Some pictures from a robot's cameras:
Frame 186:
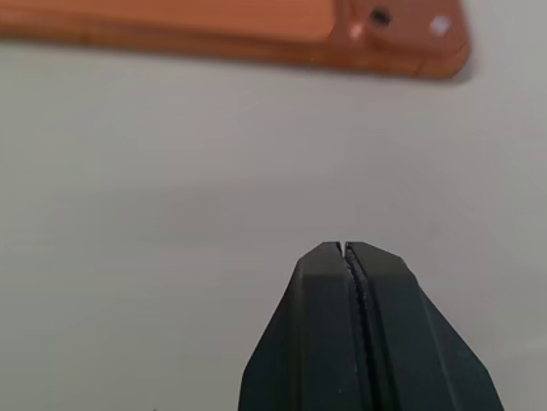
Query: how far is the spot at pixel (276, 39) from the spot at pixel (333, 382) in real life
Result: About 12.3 centimetres apart.
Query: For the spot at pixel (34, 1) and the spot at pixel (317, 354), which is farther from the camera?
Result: Probably the spot at pixel (34, 1).
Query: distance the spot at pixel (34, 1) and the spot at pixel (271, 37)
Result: It comes to 6.8 centimetres.
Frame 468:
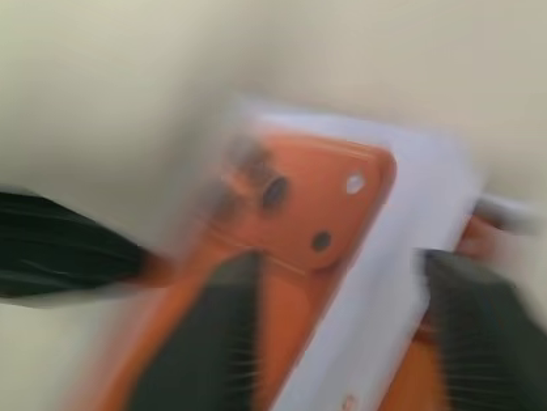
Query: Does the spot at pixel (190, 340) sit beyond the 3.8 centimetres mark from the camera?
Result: Yes
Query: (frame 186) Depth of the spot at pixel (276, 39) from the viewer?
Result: Close to 16.0 centimetres.
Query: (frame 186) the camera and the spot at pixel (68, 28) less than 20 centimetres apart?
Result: Yes
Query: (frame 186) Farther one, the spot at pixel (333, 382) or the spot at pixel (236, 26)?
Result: The spot at pixel (236, 26), it's more distant.
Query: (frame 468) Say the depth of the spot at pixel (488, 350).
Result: Depth: 6.8 centimetres.
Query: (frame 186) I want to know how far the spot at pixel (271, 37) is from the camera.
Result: The spot at pixel (271, 37) sits about 15.9 centimetres away.
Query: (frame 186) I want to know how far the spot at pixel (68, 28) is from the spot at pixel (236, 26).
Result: That's roughly 4.7 centimetres.
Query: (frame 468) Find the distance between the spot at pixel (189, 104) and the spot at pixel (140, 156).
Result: About 3.3 centimetres, straight-line.
